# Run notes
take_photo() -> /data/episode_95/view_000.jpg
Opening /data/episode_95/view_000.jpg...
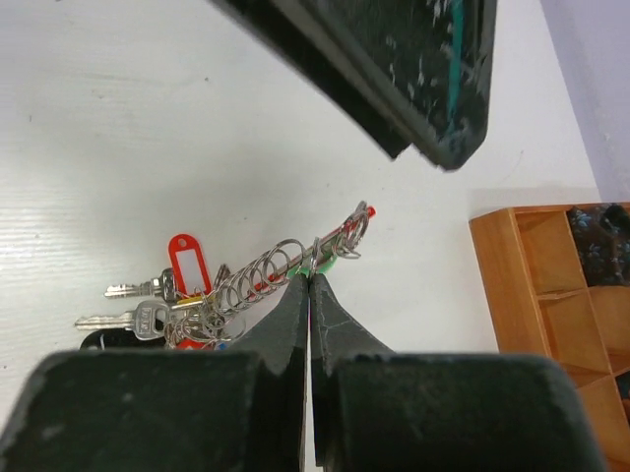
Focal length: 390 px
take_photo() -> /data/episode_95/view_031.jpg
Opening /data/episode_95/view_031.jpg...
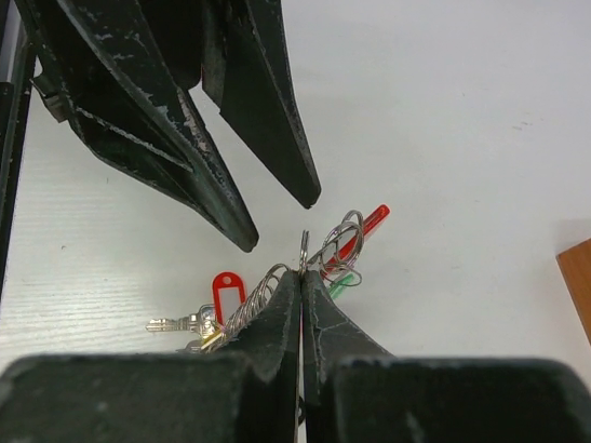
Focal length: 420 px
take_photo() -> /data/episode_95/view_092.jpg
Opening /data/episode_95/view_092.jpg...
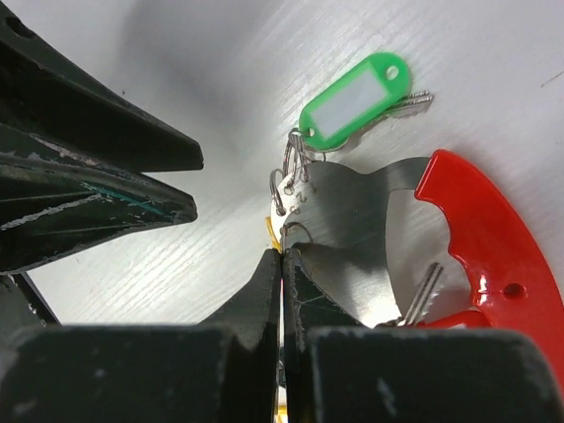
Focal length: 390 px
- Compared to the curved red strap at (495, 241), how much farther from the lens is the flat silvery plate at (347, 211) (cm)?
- 2.6 centimetres
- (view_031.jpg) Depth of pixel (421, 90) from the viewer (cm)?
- 42.0 centimetres
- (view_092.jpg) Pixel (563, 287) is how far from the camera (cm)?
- 14.1 centimetres
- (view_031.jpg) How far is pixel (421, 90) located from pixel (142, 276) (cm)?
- 31.4 centimetres
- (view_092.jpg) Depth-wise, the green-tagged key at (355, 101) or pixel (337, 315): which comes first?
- pixel (337, 315)
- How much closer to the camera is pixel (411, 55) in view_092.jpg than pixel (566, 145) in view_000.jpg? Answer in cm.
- 36.9 centimetres
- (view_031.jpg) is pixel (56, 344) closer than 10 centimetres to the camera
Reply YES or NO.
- NO
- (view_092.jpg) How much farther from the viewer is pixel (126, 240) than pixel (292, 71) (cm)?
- 6.9 centimetres
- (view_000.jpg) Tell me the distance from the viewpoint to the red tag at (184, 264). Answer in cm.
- 25.9 centimetres
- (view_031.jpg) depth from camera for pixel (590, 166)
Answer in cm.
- 42.0 centimetres
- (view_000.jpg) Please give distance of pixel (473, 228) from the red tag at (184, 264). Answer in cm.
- 28.3 centimetres
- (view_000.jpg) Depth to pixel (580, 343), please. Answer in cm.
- 38.4 centimetres
